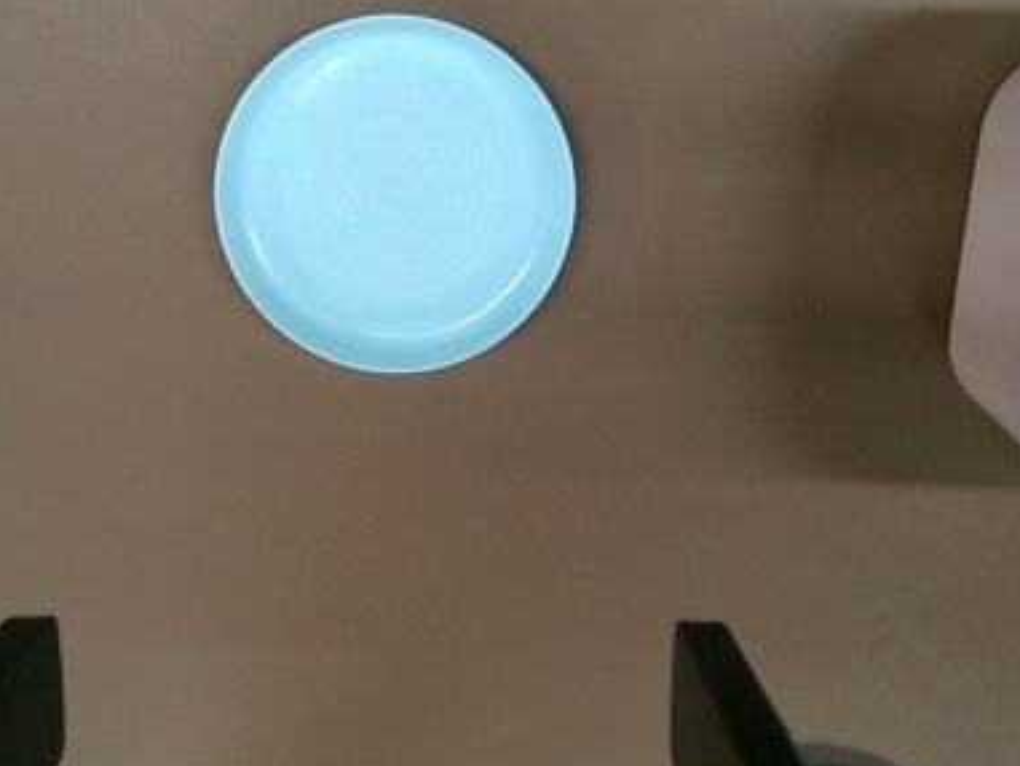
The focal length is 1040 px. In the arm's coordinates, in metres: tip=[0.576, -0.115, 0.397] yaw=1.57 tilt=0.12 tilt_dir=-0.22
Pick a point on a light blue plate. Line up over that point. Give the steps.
Light blue plate: at (397, 188)
Where the gripper would land: (431, 253)
Error right in the picture ≈ -0.017 m
Error up in the picture ≈ 0.035 m
Picture right, in the arm's axes = (cos(yaw), sin(yaw)) = (cos(1.57), sin(1.57)) = (0.001, 1.000)
Picture up, in the arm's axes = (-sin(yaw), cos(yaw)) = (-1.000, 0.001)
Move = error right × picture right + error up × picture up = -0.017 × (0.001, 1.000) + 0.035 × (-1.000, 0.001) = (-0.035, -0.017) m
New position = tip + move = (0.576, -0.115) + (-0.035, -0.017) = (0.541, -0.132) m
Length of the move = √((-0.035)² + (-0.017)²) = 0.039 m
Lined up to begin with (within 0.02 m)? 0.039 ≥ 0.02, so no
